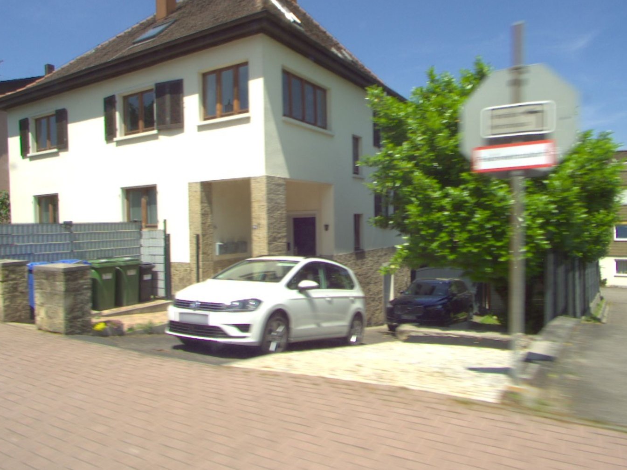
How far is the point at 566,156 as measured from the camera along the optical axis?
150 inches

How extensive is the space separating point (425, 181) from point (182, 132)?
278 inches

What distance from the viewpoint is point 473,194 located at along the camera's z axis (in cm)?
837

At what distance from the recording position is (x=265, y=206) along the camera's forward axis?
11.0 m

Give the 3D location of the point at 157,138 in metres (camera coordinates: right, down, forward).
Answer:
(-4.45, -2.66, 12.90)

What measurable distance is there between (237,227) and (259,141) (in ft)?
10.7

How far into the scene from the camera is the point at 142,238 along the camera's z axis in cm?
1161

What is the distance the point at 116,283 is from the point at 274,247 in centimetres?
376

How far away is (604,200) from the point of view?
11512mm

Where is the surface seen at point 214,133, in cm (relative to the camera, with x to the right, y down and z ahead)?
(-259, -254, 1180)

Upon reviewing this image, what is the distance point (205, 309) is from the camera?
6.20 metres

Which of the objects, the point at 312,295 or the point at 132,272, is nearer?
the point at 312,295

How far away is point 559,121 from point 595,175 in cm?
658

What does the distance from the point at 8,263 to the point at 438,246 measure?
24.9 ft

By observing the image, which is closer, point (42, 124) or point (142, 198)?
point (142, 198)

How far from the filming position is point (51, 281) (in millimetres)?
6756

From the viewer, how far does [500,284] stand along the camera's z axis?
31.8 feet

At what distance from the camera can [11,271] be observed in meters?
7.64

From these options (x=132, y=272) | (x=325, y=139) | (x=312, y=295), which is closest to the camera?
(x=312, y=295)

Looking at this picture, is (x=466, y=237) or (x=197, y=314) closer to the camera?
(x=197, y=314)

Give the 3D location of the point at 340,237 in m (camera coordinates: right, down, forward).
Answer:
(0.81, 0.09, 14.31)

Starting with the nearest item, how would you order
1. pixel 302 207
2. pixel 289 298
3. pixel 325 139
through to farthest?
pixel 289 298, pixel 325 139, pixel 302 207

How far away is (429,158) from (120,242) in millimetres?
7506
